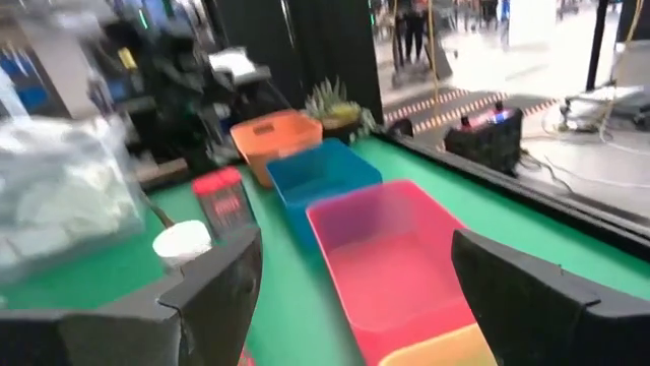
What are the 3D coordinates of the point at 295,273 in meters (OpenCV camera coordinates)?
(-0.039, 0.104, 0.386)

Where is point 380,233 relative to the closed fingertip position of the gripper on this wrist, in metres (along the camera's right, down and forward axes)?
(0.053, 0.041, 0.297)

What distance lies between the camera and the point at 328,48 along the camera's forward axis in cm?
222.0

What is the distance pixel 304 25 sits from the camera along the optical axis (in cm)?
213.8

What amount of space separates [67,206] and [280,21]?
1.986 m

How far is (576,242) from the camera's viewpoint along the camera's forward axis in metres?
0.352

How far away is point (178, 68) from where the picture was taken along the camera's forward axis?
0.530 metres

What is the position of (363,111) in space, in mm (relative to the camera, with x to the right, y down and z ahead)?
(77, -161, 727)

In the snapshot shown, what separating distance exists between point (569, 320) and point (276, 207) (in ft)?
1.614

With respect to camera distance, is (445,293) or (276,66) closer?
(445,293)

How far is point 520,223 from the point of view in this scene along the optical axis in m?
0.397

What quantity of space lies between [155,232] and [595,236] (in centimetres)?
60.1

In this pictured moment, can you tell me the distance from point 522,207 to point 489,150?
1.953 m

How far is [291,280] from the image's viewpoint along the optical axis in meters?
0.378

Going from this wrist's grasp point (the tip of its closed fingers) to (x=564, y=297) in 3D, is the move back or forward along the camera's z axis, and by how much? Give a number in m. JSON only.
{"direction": "back", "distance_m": 0.047}

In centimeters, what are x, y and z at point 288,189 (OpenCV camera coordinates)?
(-6.8, 0.8, 57.2)

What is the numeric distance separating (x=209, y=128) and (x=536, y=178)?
2236 mm

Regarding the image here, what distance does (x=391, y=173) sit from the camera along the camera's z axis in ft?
1.859

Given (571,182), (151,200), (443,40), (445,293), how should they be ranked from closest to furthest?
(445,293) < (151,200) < (571,182) < (443,40)

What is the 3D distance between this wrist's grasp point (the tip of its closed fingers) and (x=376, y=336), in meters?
0.132

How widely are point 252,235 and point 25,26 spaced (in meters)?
5.387

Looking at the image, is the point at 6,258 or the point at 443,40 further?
the point at 443,40

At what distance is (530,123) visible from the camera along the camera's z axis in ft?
9.878

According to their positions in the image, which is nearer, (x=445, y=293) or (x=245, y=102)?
(x=445, y=293)

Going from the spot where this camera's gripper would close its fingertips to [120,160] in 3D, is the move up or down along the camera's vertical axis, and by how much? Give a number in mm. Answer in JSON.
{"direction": "up", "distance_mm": 58}

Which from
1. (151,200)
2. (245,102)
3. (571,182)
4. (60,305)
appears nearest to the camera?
(60,305)

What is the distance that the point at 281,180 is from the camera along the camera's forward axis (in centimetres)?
56.3
